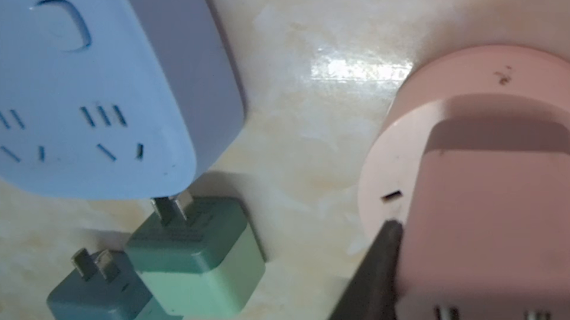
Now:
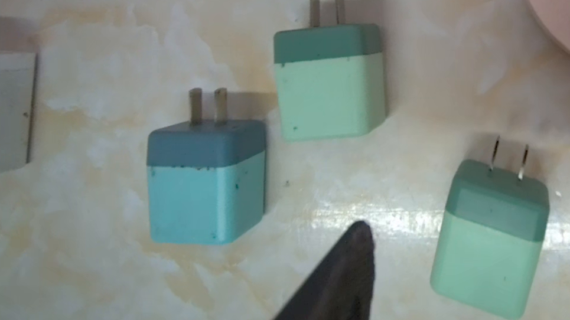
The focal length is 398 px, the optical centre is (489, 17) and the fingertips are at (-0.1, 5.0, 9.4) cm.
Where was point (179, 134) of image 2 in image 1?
[74, 302]
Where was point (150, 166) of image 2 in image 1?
out of view
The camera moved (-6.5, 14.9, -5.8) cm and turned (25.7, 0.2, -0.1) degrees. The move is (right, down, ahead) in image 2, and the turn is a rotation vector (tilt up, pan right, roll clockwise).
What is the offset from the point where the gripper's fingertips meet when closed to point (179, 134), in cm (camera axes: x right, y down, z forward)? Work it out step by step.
Same point in image 1: (74, 302)
Lens distortion: small
With the camera's turn undone = (74, 302) rotated by (-25.7, -0.2, 0.1) degrees = (-220, 746)
Parallax in y = 746 - 134 = 612 px
Pixels from centre = 746 - 17 = 729 px
Depth = (focal length · move down - pixels from centre · move ahead) / parallax = (398 · 14.9 - 729 · (-5.8)) / 612 = (5930.2 - (-4228.2)) / 612 = 10158.4 / 612 = 16.6 cm
Right of the camera ≈ -13.0 cm
Down from the camera ≈ 4.6 cm
Offset = (right, down, depth) - fingertips = (-13.0, 4.6, 16.6) - (-0.1, 5.0, 9.4) = (-12.9, -0.4, 7.2) cm
Between the fingers? no
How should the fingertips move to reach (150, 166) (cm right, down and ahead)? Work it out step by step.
Same point in image 1: out of view, so can't triangulate
Estimated depth ≈ 17.1 cm
Right of the camera ≈ -14.6 cm
Down from the camera ≈ 6.0 cm
Offset = (right, down, depth) - fingertips = (-14.6, 6.0, 17.1) - (-0.1, 5.0, 9.4) = (-14.5, 1.0, 7.7) cm
Between the fingers? no
